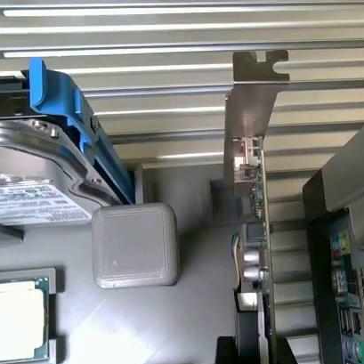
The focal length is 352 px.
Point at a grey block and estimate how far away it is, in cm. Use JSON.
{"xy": [134, 245], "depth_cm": 12.2}
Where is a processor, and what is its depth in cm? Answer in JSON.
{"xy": [11, 320], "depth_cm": 23.1}
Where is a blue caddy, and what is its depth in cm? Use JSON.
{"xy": [54, 93], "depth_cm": 11.6}
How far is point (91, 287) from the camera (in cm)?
25.2
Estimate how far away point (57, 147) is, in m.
0.135
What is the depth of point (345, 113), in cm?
30.2
